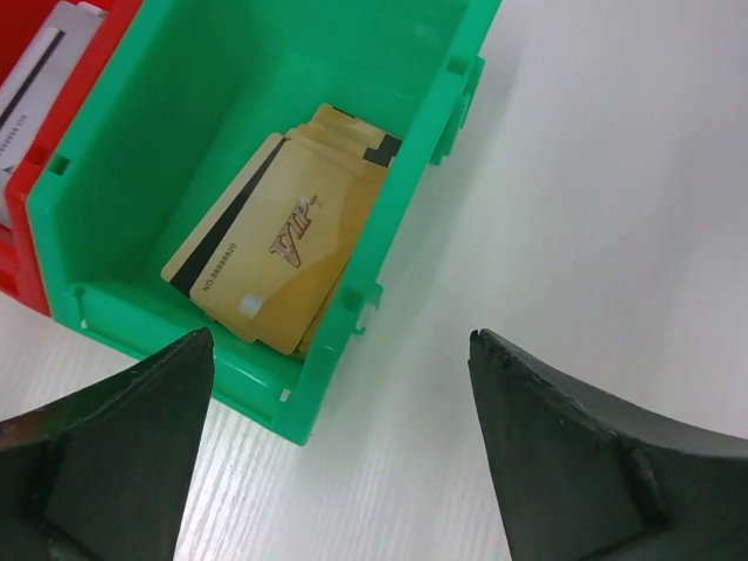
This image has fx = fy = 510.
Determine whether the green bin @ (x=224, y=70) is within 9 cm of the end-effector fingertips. Nope.
